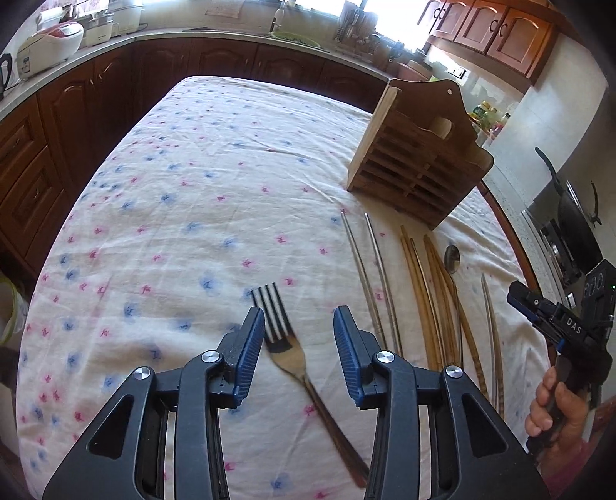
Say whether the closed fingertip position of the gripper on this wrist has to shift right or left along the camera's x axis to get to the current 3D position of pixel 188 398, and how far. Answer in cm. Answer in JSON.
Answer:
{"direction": "left", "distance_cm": 3.2}

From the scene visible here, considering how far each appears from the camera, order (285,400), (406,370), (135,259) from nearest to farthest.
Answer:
(406,370)
(285,400)
(135,259)

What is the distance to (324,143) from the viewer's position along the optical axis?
0.337m

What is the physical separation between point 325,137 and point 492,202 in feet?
1.740

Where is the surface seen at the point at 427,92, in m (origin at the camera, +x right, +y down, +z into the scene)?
(0.161, -0.196, 0.208)

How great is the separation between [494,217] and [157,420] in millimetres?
693

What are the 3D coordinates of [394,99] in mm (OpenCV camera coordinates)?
(96, -151, 184)

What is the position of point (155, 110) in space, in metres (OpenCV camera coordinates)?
(-0.225, -0.227, 0.281)

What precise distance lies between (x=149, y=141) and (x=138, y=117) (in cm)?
135.1

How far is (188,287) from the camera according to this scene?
15.9cm

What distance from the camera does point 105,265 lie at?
14.3 cm

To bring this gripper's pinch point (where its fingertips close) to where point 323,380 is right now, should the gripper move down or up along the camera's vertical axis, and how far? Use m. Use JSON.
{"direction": "down", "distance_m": 0.055}

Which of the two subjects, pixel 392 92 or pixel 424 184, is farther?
pixel 424 184

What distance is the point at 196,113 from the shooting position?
297 mm

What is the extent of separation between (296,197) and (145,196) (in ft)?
0.505

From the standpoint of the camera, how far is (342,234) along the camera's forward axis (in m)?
0.235

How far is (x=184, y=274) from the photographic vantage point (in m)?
0.163

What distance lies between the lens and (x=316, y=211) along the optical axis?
241mm

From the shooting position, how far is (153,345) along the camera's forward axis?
0.418ft

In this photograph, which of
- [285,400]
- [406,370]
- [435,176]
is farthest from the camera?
[435,176]

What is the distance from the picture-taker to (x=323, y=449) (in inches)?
4.70

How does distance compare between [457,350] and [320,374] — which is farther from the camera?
[457,350]

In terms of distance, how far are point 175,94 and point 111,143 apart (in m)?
1.041

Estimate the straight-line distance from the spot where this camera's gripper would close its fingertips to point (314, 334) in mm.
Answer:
47

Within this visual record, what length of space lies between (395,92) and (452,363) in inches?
11.00

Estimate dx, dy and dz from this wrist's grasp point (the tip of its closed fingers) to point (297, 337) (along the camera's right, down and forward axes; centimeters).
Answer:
(0.1, 2.6, 3.3)

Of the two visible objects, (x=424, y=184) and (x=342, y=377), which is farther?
(x=424, y=184)
